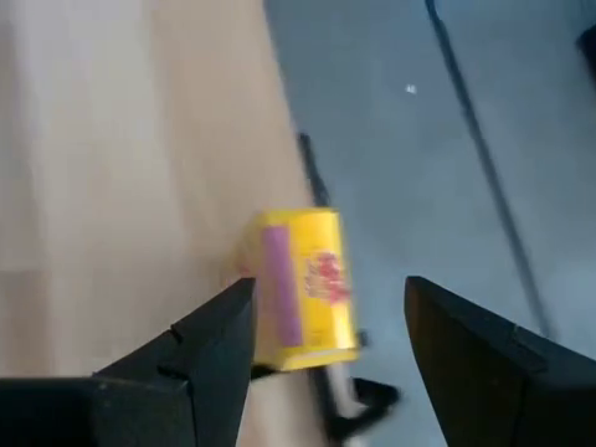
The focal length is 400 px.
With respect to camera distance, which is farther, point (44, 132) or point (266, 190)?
point (44, 132)

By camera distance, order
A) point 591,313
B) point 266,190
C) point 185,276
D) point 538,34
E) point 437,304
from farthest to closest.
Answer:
point 538,34 > point 591,313 > point 266,190 > point 185,276 > point 437,304

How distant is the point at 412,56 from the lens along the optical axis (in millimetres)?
1825

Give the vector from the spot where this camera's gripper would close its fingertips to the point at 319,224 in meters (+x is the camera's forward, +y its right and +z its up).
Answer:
(0.087, 0.000, 0.018)

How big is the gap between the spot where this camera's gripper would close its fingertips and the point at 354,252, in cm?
137.9

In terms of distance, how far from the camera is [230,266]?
0.306 meters

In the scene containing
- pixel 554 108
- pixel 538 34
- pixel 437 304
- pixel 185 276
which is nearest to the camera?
pixel 437 304

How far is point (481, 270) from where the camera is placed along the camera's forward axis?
1.625 meters

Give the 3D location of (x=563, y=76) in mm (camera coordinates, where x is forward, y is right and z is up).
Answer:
(2136, 1424, 790)

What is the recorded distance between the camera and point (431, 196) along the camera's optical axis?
1645mm

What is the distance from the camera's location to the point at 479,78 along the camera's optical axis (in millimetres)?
1925

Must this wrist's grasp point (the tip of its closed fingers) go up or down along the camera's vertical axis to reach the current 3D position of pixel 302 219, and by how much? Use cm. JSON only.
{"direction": "up", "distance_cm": 2.1}

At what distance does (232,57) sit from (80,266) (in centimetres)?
25.2

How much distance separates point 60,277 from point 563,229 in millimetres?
2042

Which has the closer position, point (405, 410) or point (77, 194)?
point (77, 194)

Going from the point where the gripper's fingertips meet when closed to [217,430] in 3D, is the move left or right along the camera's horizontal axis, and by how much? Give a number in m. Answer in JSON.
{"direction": "left", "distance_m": 0.026}

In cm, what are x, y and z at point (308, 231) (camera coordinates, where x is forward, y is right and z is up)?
(19.4, 0.5, -0.4)

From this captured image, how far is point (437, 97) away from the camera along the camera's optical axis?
1802 mm

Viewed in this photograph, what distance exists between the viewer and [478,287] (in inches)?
62.93

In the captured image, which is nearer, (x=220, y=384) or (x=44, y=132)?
(x=220, y=384)

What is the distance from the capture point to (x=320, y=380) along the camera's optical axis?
44.6 centimetres

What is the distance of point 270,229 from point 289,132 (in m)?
0.176

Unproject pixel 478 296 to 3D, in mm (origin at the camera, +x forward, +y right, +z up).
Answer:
(1588, 717, -289)

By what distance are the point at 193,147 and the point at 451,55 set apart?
6.322ft

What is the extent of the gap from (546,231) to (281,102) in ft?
6.033

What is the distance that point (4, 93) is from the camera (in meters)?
0.424
